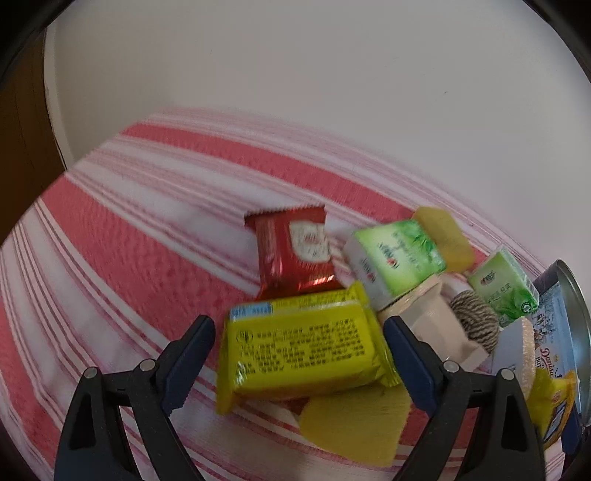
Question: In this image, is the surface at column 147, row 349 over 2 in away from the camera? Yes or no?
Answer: Yes

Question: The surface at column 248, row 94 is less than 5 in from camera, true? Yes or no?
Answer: No

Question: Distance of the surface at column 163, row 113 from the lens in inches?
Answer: 11.9

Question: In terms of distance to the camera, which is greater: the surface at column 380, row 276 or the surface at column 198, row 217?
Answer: surface at column 198, row 217

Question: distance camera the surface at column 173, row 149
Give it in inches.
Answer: 8.8

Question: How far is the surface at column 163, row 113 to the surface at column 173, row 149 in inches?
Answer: 6.9

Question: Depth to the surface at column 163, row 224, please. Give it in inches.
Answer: 6.1

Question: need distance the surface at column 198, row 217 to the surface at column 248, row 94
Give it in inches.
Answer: 9.8

